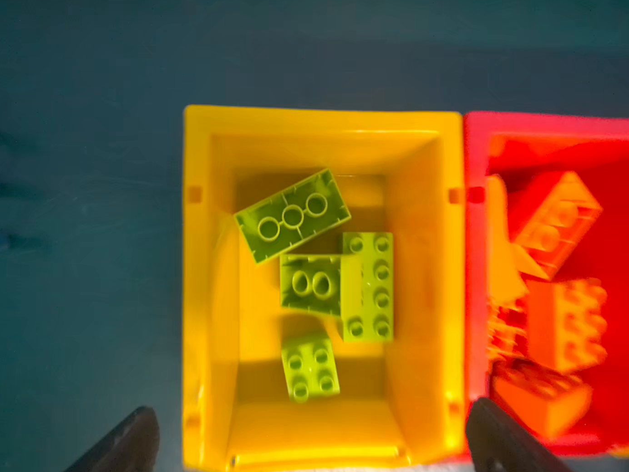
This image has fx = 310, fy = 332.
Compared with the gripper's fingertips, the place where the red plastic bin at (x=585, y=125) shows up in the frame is higher.
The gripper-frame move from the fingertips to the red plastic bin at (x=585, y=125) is 13.5 cm to the right, 6.7 cm up and 8.9 cm forward.
